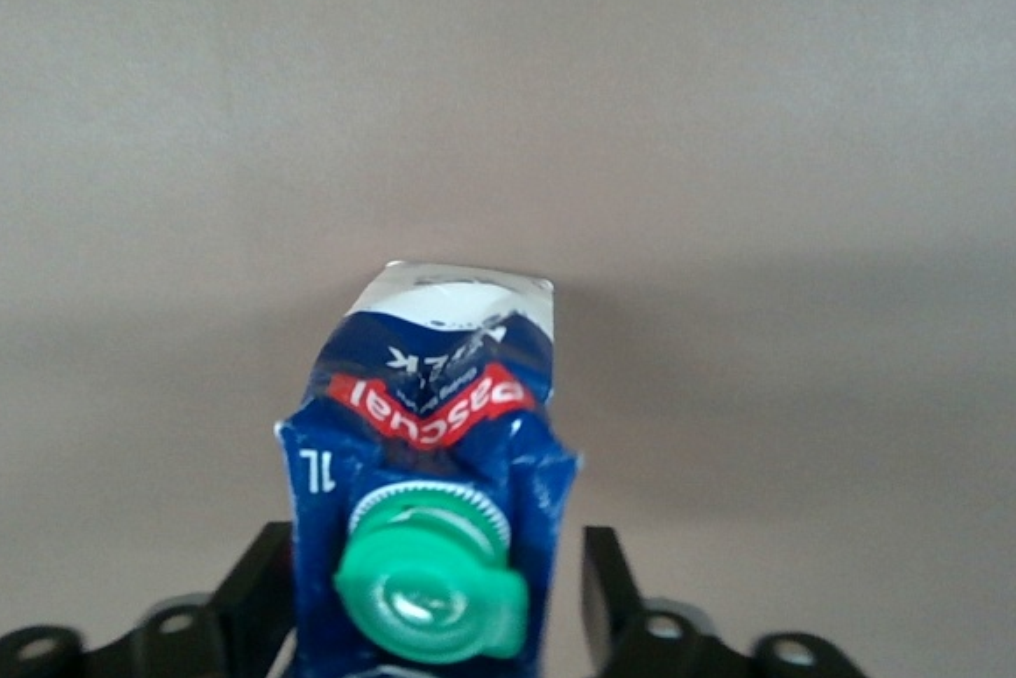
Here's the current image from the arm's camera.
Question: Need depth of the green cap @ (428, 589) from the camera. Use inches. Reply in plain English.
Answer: From the viewpoint of this photo, the green cap @ (428, 589) is 4.7 in away.

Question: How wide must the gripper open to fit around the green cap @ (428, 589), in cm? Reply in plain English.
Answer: The true width of the green cap @ (428, 589) is 3.1 cm.

